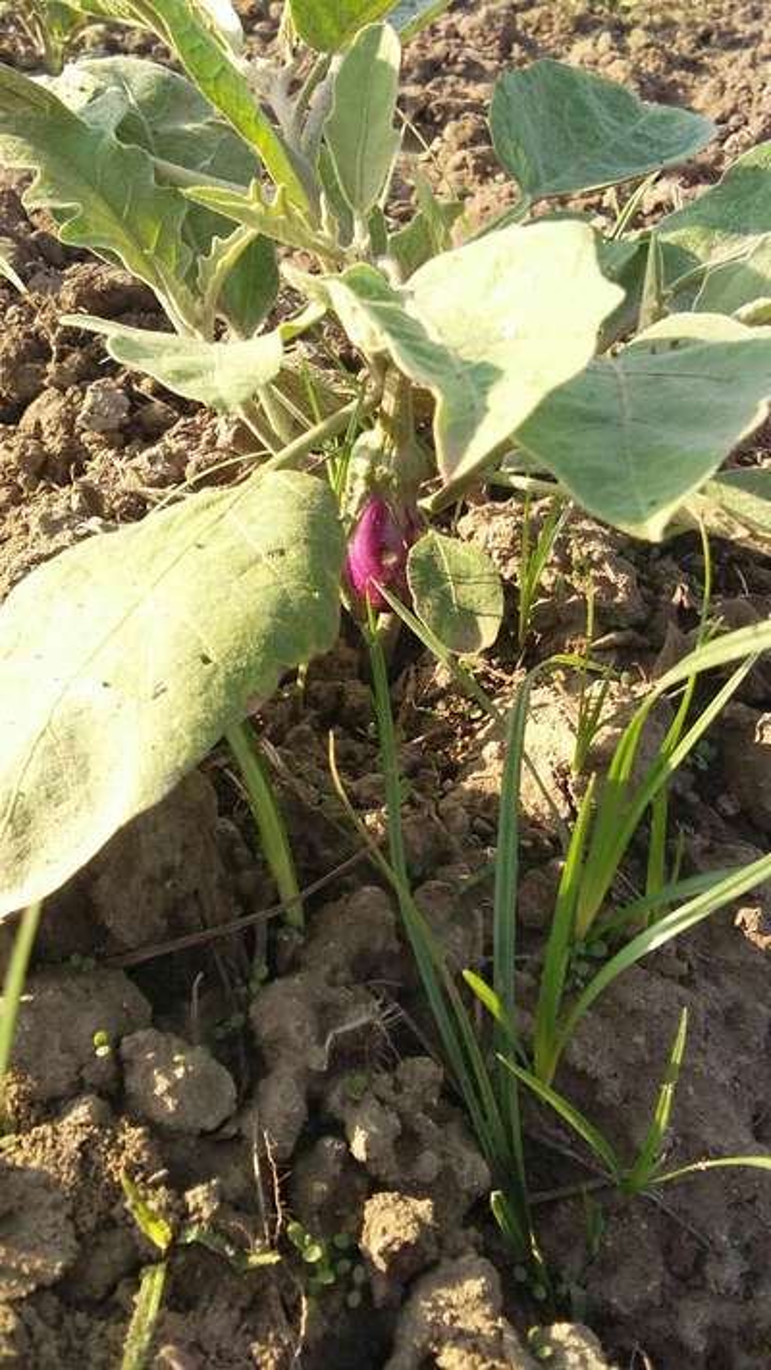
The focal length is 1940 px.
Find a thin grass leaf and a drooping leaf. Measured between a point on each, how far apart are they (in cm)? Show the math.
Thin grass leaf: at (637, 804), depth: about 75.6 cm
Drooping leaf: at (486, 330), depth: about 67.5 cm
Offset in the image plane: about 18.1 cm
Depth offset = 75.6 - 67.5 = 8.1 cm
Total distance = sqrt(offset in the image plane^2 + depth offset^2) = sqrt(18.1^2 + 8.1^2) = 19.8 cm
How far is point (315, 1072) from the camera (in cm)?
75.5
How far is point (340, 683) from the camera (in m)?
0.94
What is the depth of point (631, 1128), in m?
0.78
